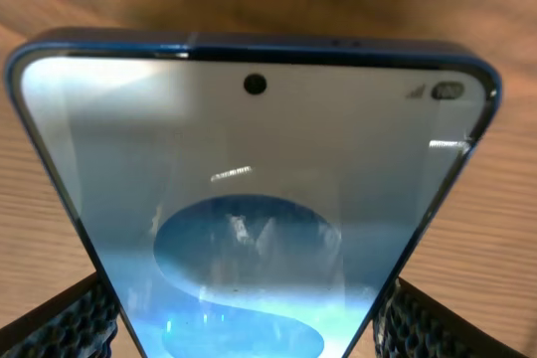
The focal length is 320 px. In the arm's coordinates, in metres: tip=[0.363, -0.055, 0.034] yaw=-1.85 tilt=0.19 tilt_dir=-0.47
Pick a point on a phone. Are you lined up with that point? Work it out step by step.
Phone: pixel (255, 155)
Going straight down, the gripper lands at: (247, 293)
Error right in the picture ≈ 0.000 m
Error up in the picture ≈ 0.046 m
Picture right, in the arm's axes = (cos(yaw), sin(yaw)) = (cos(-1.85), sin(-1.85)) = (-0.276, -0.961)
Picture up, in the arm's axes = (-sin(yaw), cos(yaw)) = (0.961, -0.276)
Move = error right × picture right + error up × picture up = 0.000 × (-0.276, -0.961) + 0.046 × (0.961, -0.276) = (0.044, -0.013) m
New position = tip + move = (0.363, -0.055) + (0.044, -0.013) = (0.407, -0.068) m
Distance to move = √(0.044² + (-0.013)²) = 0.046 m
Lined up (within 0.02 m)? 0.046 ≥ 0.02, so no
